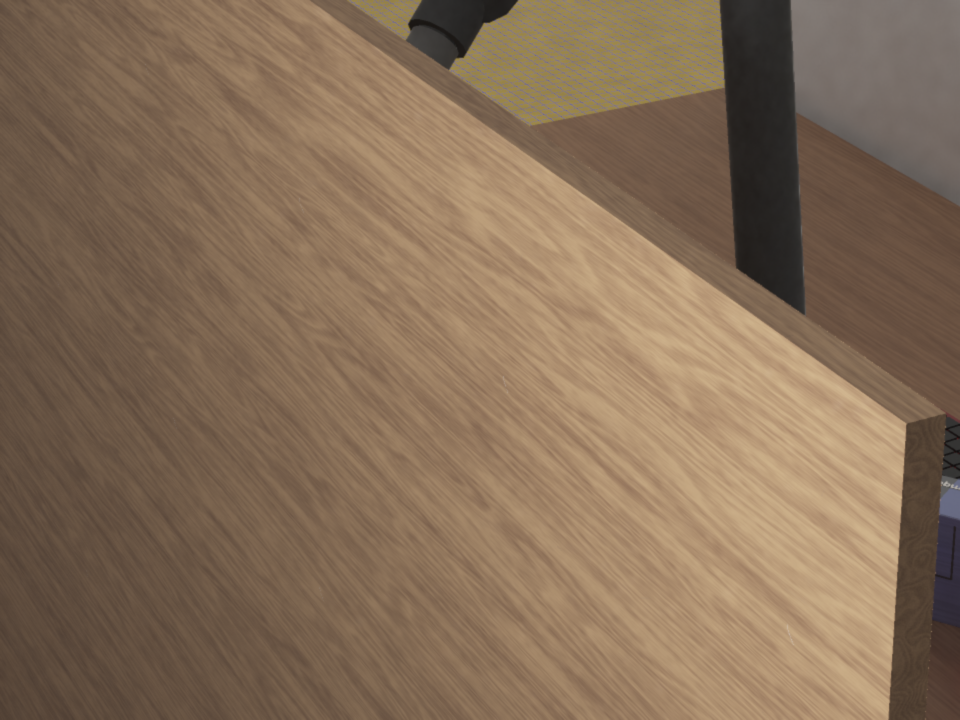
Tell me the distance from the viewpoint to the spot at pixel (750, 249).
Maybe 2.00 m.
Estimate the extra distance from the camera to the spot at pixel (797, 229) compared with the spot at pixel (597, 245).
The gap is 0.70 m.
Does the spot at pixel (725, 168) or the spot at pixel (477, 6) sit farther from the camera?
The spot at pixel (725, 168) is farther.
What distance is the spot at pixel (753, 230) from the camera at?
Around 1.99 m.
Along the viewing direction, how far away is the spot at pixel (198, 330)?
About 1.94 m from the camera.
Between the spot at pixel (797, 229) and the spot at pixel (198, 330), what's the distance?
0.47 m or so.
